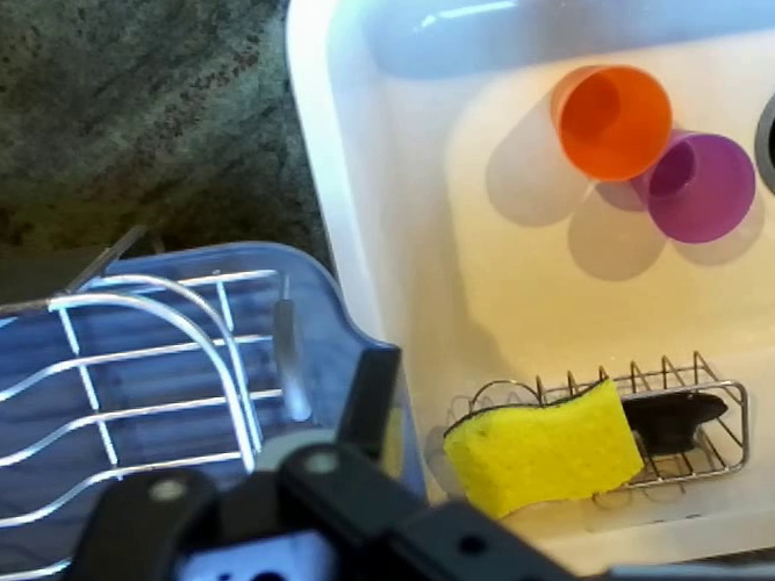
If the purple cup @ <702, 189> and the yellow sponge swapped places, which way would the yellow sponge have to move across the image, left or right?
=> right
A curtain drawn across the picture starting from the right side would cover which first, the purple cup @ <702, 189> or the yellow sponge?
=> the purple cup
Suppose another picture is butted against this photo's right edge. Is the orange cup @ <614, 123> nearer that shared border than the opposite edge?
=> yes
